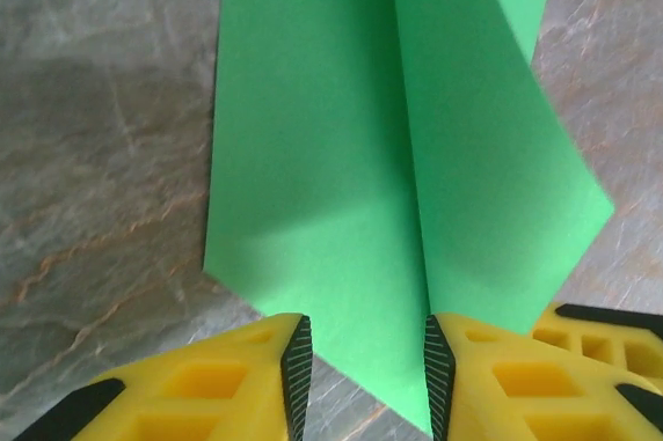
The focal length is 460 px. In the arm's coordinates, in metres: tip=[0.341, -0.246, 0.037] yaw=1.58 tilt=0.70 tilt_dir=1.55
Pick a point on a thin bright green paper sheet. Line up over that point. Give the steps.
Thin bright green paper sheet: at (325, 183)
Going straight down, the gripper lands at: (306, 276)
Offset right in the picture ≈ 0.007 m
Offset up in the picture ≈ 0.023 m
Picture right, in the arm's axes = (cos(yaw), sin(yaw)) = (cos(1.58), sin(1.58)) = (-0.009, 1.000)
Picture up, in the arm's axes = (-sin(yaw), cos(yaw)) = (-1.000, -0.009)
Move = offset right · picture right + offset up · picture up = 0.007 · (-0.009, 1.000) + 0.023 · (-1.000, -0.009) = (-0.023, 0.007) m
New position = tip + move = (0.341, -0.246) + (-0.023, 0.007) = (0.318, -0.239) m
Length of the move = √((-0.023)² + 0.007²) = 0.024 m
Lined up before moving (within 0.02 m)? 0.024 ≥ 0.02, so no
